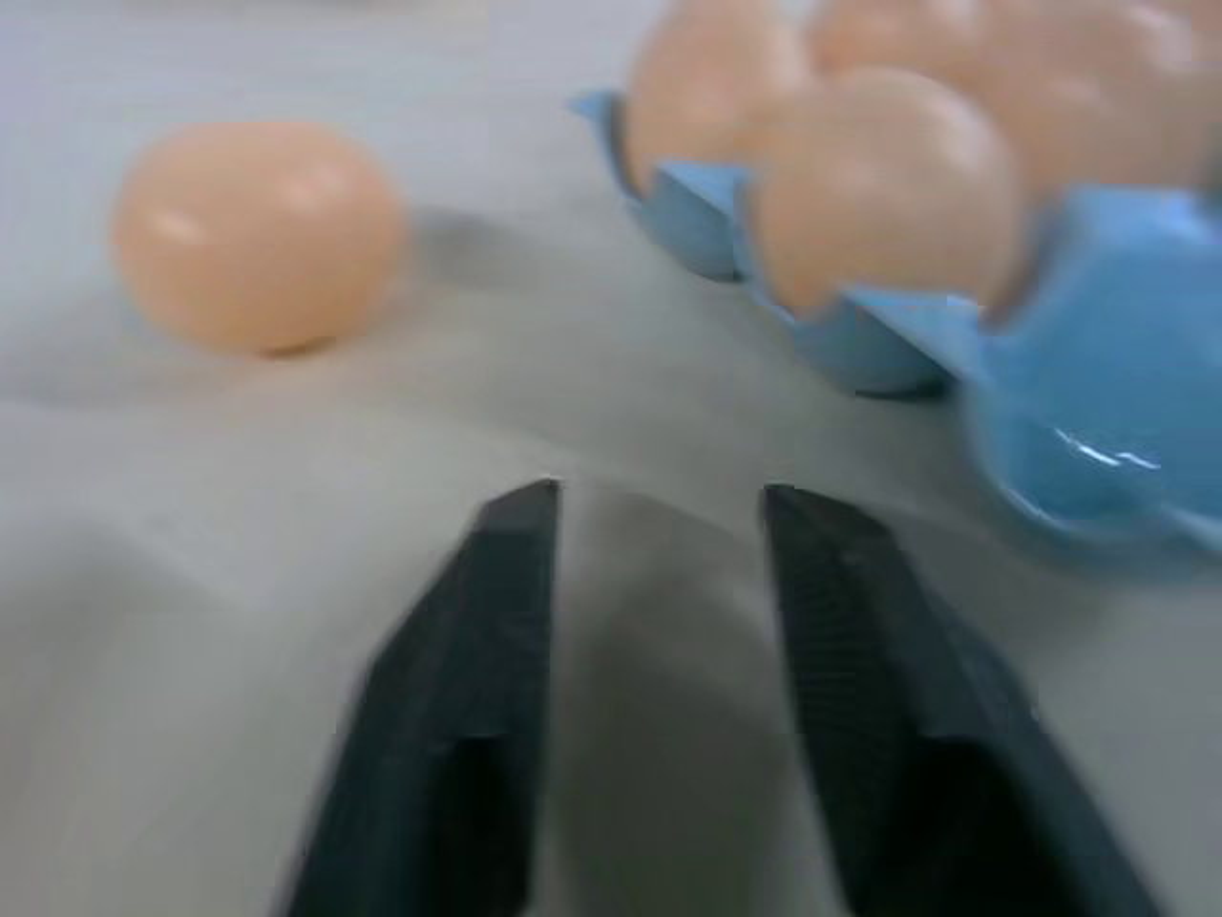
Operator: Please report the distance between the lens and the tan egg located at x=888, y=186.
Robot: Approximately 4.0 in.
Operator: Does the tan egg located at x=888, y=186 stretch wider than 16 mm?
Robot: Yes
